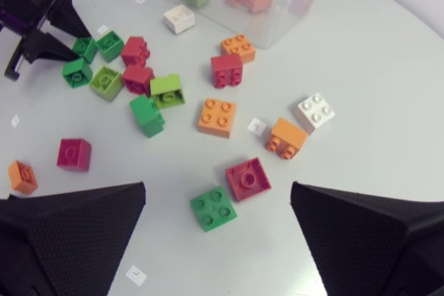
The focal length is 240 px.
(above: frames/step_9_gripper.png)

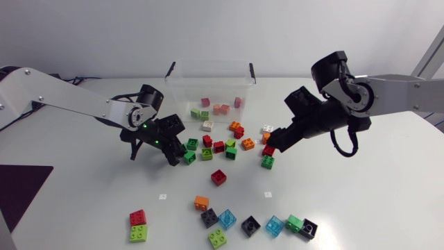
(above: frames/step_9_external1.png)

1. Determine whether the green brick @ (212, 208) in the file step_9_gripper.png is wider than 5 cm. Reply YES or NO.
NO
